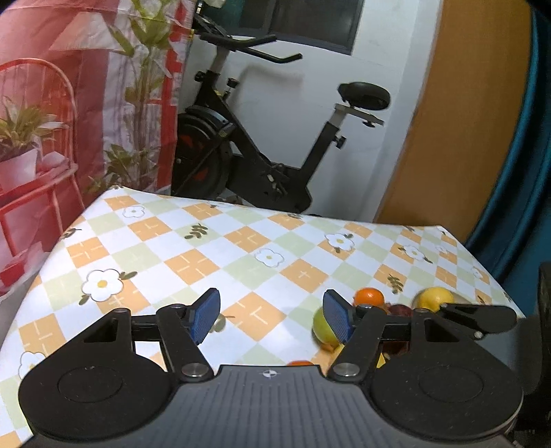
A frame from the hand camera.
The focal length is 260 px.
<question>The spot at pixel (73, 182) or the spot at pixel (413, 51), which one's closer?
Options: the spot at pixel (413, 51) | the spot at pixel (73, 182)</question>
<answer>the spot at pixel (73, 182)</answer>
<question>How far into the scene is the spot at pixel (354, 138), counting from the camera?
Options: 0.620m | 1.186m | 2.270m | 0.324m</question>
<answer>1.186m</answer>
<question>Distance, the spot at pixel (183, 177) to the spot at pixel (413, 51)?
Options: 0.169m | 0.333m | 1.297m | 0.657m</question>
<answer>1.297m</answer>
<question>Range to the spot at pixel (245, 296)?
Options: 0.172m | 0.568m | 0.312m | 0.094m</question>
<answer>0.312m</answer>
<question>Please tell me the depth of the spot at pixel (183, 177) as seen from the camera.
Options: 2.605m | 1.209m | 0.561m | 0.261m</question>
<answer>1.209m</answer>
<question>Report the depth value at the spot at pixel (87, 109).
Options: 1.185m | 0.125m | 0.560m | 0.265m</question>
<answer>0.560m</answer>
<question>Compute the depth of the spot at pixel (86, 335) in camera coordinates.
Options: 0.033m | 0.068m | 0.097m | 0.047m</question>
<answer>0.068m</answer>
